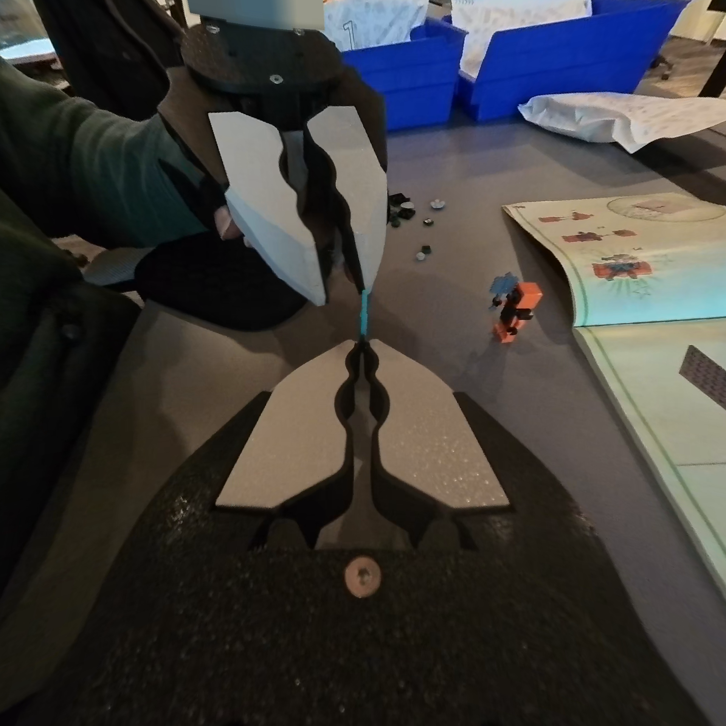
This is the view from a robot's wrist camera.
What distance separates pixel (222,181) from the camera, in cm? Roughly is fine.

About 12 centimeters from the camera.

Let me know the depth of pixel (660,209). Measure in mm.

Depth: 282 millimeters.

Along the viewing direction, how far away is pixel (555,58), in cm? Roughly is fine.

It's about 44 centimeters away.

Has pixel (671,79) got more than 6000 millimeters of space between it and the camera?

No.

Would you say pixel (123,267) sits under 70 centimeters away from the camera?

Yes.

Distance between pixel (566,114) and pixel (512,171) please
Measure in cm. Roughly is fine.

That's roughly 13 centimeters.

